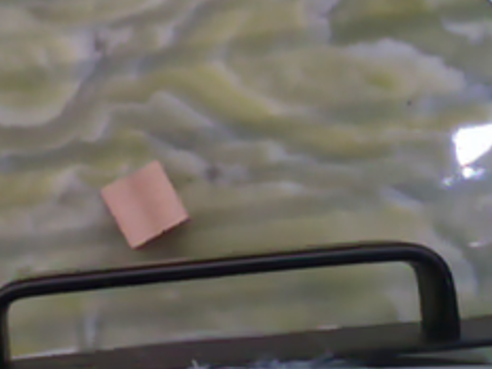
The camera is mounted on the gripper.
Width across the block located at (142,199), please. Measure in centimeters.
Around 2.9 centimeters
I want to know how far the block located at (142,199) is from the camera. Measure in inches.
Around 16.6 inches
